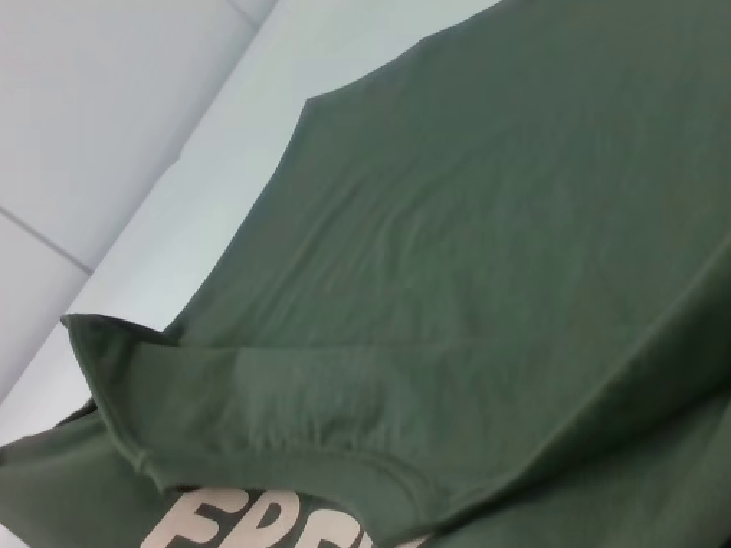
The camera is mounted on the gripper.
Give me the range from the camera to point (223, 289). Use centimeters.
about 62.3 cm
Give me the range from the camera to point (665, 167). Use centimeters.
about 36.6 cm
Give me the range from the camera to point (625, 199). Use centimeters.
about 37.2 cm
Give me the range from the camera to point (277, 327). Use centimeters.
about 52.7 cm
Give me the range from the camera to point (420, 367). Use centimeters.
about 39.5 cm
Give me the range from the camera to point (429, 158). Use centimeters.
about 52.2 cm
